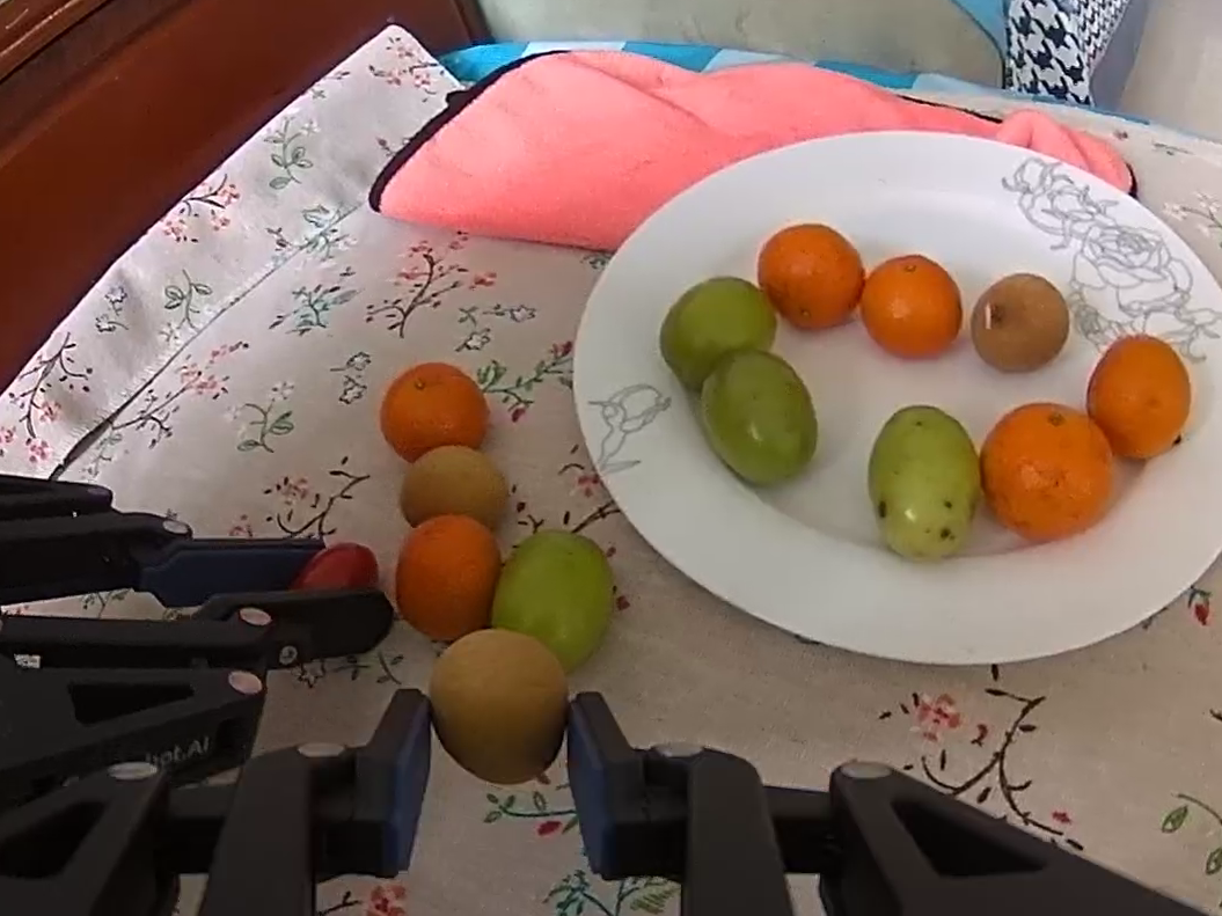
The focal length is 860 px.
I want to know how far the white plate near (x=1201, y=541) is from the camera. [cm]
About 15.3 cm.
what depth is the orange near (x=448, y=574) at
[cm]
About 21.3 cm.
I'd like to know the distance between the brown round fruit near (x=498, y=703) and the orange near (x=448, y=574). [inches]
About 3.1 in.
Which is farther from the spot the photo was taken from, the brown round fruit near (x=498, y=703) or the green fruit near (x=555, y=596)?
The green fruit.
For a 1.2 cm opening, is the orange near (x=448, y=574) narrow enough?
No.
